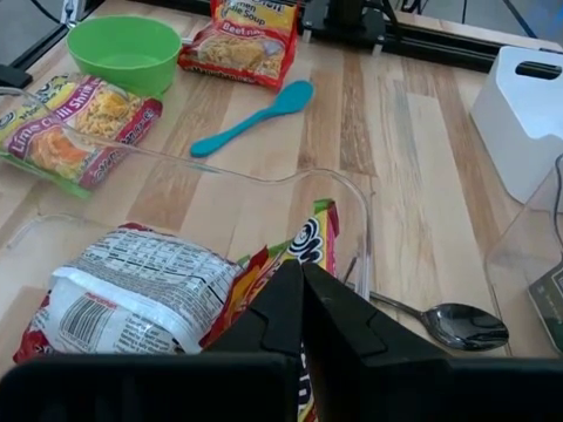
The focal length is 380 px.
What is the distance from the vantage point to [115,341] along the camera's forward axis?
0.183 meters

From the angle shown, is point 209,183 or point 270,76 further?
point 270,76

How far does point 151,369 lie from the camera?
34 mm

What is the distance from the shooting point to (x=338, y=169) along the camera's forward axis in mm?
396

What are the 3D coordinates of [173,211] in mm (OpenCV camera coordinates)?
(-93, 0, 324)

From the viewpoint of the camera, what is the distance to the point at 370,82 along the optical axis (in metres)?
0.521

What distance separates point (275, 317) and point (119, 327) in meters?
0.145

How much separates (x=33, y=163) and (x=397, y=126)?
1.257ft

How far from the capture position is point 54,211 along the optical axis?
303mm

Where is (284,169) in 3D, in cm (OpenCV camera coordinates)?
(0.3, -4.2, 38.2)

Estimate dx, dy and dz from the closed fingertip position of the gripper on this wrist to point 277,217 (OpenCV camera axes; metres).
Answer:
(-0.010, -0.013, 0.229)

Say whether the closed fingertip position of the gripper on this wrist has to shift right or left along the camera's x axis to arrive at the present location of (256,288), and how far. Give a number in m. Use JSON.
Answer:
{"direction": "left", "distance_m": 0.020}

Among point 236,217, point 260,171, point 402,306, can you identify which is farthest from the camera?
point 260,171

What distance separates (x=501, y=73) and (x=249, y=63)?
0.305m

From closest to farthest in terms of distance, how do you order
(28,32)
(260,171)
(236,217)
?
(236,217) < (260,171) < (28,32)

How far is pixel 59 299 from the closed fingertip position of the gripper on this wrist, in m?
0.168

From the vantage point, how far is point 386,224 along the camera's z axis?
356 millimetres

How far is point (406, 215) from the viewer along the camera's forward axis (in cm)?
36.8

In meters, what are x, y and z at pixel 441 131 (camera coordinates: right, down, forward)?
(0.195, -0.097, 0.473)

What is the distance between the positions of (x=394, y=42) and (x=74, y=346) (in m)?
0.575

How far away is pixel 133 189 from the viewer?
33.2cm

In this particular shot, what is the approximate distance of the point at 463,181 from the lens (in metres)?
0.416

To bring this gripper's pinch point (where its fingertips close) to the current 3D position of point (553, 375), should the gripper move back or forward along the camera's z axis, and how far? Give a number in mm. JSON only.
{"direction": "back", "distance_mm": 74}

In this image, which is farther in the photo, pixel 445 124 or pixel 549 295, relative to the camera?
pixel 445 124

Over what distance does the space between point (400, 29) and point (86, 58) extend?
1.473 feet

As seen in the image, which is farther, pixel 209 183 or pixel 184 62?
pixel 184 62

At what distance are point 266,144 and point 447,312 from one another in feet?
0.759
